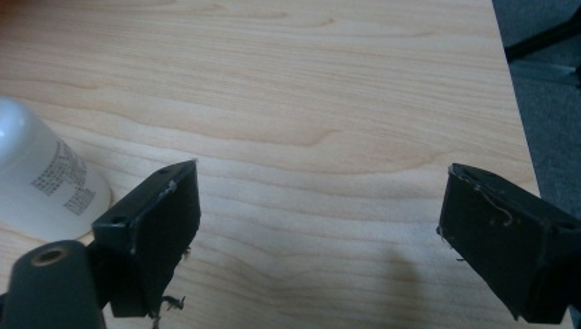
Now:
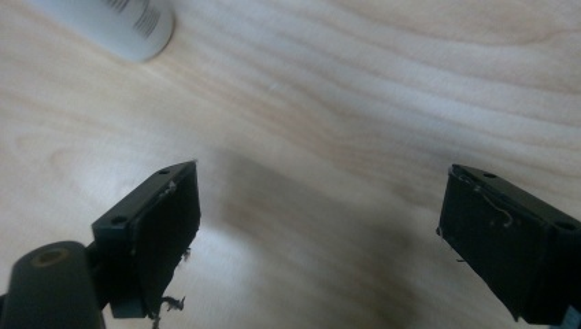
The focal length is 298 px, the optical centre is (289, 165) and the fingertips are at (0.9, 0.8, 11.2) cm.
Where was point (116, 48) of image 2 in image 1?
[46, 228]
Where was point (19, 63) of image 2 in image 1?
out of view
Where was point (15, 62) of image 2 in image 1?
out of view
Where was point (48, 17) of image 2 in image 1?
out of view
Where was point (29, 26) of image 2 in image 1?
out of view
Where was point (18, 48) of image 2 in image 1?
out of view
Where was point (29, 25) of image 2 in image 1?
out of view
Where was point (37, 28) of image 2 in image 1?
out of view
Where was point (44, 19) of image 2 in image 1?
out of view
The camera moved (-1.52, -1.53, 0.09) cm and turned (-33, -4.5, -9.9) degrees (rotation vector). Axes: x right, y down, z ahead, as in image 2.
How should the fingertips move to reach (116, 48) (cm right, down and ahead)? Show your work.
In image 1: (46, 228)
Lens distortion: small
Corrected for the turn = (46, 228) rotated by (33, 4.5, 9.9) degrees = (72, 9)
Parallax in x = 72 - 116 = -44 px
Pixels from centre = 72 - 289 = -217 px
Depth = (focal length * move right - pixels from centre * move ahead) / parallax = (298 * (-1.52) - (-217) * 0.09) / (-44) = (-452.96 - (-19.53)) / (-44) = -433.43 / (-44) = 9.9 cm
Right of the camera = (x - centre x) * depth / focal length = (116 - 289) * 9.9 / 298 = -5.7 cm
Down from the camera = (y - centre y) * depth / focal length = (48 - 165) * 9.9 / 298 = -3.9 cm
From the fingertips = (right, down, depth) - fingertips = (-5.7, -3.9, 9.9) - (0.9, 0.8, 11.2) = (-6.6, -4.7, -1.3) cm
If I closed now, would that point be between the fingertips? no
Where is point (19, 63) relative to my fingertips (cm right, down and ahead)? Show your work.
In image 1: out of view, so can't triangulate
Depth ≈ 11.7 cm
Right of the camera = (x - centre x) * depth / focal length = (19 - 289) * 11.7 / 298 = -10.6 cm
Down from the camera = (y - centre y) * depth / focal length = (63 - 165) * 11.7 / 298 = -4.0 cm
From the fingertips = (right, down, depth) - fingertips = (-10.6, -4.0, 11.7) - (0.9, 0.8, 11.2) = (-11.5, -4.8, 0.5) cm
If I closed now, would that point be between the fingertips? no
